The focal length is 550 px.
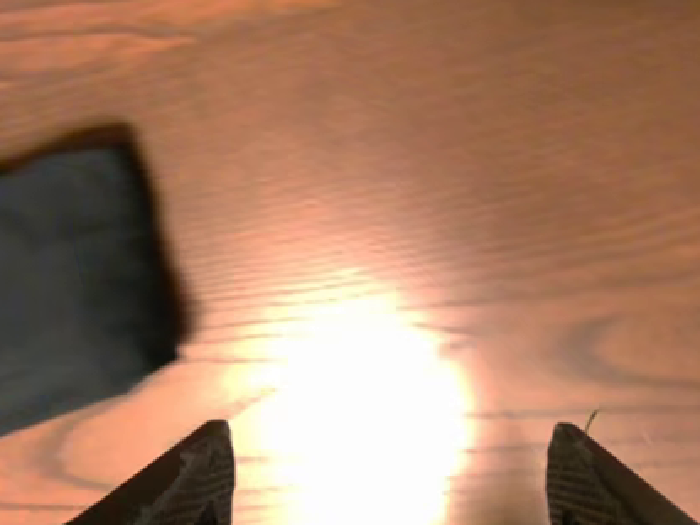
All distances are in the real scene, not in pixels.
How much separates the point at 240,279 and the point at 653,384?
23.4 centimetres

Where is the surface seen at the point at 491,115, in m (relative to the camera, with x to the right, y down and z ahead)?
(0.071, -0.073, 0.267)

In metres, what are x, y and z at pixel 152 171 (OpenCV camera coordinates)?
(-0.105, -0.049, 0.302)

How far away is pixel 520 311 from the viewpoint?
28.8cm

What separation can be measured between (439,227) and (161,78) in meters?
0.163

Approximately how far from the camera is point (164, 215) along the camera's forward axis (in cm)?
30.7

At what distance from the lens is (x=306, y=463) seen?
1.085 ft

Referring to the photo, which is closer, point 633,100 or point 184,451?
point 184,451

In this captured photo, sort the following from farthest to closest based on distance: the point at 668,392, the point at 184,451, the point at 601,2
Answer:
the point at 668,392, the point at 601,2, the point at 184,451

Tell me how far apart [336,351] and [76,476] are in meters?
0.193

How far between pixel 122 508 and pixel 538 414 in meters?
0.276

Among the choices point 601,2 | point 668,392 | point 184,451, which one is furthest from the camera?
point 668,392

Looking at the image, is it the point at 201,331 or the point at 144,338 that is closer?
the point at 144,338

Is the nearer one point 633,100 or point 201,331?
point 633,100

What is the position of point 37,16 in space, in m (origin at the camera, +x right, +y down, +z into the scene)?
(-0.159, -0.126, 0.292)

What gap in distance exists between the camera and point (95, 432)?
1.145 feet

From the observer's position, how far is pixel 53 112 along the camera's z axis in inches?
11.93

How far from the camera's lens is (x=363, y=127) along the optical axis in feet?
0.914

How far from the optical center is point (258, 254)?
304mm

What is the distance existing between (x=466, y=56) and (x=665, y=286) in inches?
6.13

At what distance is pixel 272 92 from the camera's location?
282 millimetres

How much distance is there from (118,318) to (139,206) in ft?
0.194

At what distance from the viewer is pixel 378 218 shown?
28.8 cm
